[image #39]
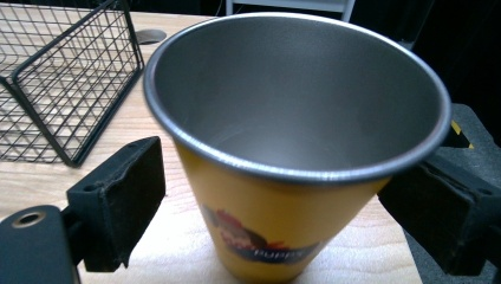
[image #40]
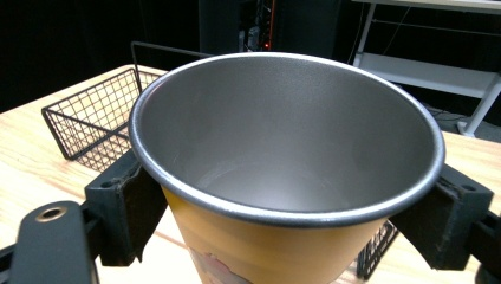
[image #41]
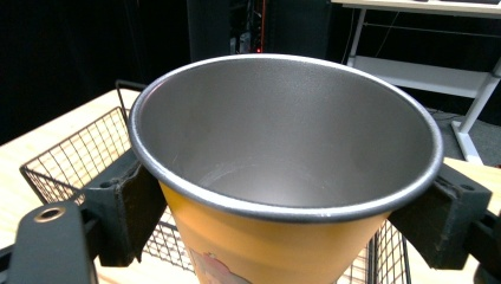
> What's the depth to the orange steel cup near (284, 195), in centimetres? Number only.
12.3
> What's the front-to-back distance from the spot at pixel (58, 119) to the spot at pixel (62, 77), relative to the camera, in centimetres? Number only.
72.5
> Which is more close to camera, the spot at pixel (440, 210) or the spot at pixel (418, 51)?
spot at pixel (440, 210)
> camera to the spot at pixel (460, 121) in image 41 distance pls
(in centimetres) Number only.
169.2
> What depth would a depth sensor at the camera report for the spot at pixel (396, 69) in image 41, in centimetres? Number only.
155.3
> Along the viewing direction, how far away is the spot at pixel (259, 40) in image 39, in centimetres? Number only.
10.9
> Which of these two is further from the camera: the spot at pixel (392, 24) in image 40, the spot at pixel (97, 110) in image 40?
spot at pixel (392, 24) in image 40
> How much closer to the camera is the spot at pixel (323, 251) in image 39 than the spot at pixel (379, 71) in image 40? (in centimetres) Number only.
147.4
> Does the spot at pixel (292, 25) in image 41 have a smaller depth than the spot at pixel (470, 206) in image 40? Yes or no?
No
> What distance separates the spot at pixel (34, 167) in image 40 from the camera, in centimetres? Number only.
32.4
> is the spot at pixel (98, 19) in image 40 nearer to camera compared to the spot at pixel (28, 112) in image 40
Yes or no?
No
